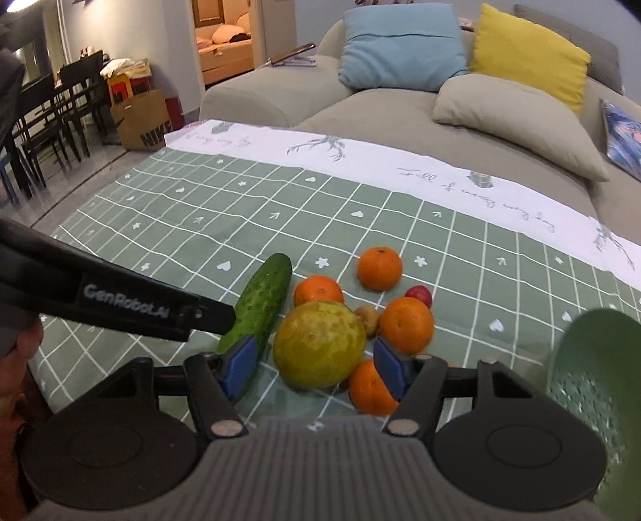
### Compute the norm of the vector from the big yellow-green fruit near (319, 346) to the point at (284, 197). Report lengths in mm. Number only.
267

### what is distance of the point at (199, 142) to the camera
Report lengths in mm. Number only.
590

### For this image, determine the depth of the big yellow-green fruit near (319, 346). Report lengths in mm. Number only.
192

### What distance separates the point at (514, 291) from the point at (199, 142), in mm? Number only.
650

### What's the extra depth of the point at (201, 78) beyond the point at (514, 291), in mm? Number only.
1573

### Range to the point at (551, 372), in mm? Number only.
138

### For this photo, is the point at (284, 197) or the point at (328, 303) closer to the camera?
point at (328, 303)

